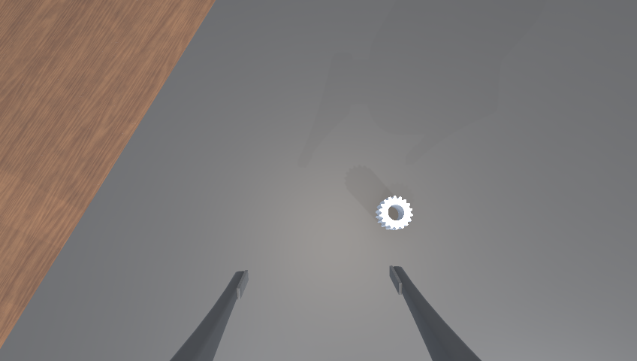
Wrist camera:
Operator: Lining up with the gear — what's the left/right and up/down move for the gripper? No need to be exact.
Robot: The gripper is lined up with the gear once it moves 3 in right and 0 in up.
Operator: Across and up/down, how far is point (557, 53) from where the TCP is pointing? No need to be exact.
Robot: Lining the jaws up with point (557, 53) requires a translation of 9 in right and 6 in up.
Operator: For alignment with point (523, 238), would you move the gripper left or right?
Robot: Compared with the jaws, point (523, 238) is off to the right.
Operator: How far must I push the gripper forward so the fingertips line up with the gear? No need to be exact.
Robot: Looking down the gripper's axis, the fingertips are behind the gear by 4 in.
